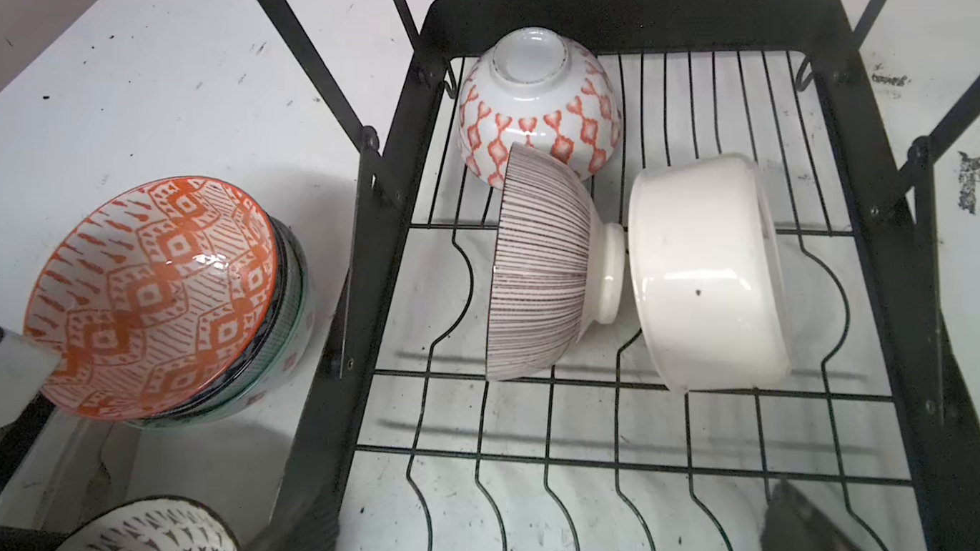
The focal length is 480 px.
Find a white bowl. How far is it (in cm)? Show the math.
Pixel: (535, 98)
Endpoints: (459, 112), (617, 97)
Span in pixels = sqrt((617 - 459)^2 + (112 - 97)^2) = 159 px
Physical span: about 10.0 cm
Distance from the camera = focal length * physical span / span in pixels = 480 * 10.0 / 159 = 30.2 cm
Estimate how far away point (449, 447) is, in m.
0.266
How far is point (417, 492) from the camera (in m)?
0.247
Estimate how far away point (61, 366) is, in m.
0.230
